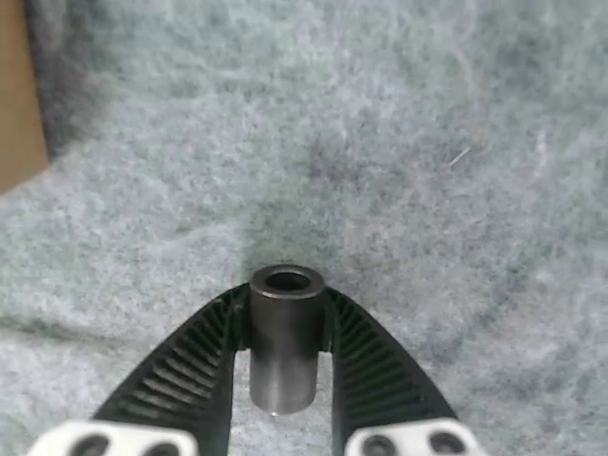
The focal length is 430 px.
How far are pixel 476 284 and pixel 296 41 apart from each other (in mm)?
80

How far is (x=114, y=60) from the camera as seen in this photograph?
0.10 metres

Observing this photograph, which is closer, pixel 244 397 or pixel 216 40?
pixel 216 40

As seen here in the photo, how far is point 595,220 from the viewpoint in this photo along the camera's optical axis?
0.368 ft

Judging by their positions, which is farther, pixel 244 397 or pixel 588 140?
pixel 244 397

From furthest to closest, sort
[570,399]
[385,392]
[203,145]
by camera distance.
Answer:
[570,399], [203,145], [385,392]

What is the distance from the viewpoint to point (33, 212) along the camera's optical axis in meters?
0.12

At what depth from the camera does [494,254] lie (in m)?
0.12

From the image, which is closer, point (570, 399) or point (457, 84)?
point (457, 84)

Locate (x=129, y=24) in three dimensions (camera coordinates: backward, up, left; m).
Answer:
(-0.099, 0.047, 0.042)

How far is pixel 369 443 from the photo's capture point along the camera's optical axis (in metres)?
0.07

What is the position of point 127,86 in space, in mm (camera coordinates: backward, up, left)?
(-104, 34, 45)

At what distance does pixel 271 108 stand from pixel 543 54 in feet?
0.21

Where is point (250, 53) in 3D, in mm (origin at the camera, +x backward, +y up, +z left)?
(-101, 41, 15)

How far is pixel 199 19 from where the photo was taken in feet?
0.32

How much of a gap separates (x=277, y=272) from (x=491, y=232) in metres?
0.06

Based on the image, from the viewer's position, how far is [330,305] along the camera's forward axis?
0.11 metres

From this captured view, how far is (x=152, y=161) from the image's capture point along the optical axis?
0.11 metres

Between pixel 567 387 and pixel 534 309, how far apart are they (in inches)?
1.23

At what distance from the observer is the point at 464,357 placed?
5.04 inches

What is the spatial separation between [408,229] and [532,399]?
7.0 centimetres

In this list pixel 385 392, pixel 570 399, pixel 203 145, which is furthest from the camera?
pixel 570 399

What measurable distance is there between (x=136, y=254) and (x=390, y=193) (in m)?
0.07
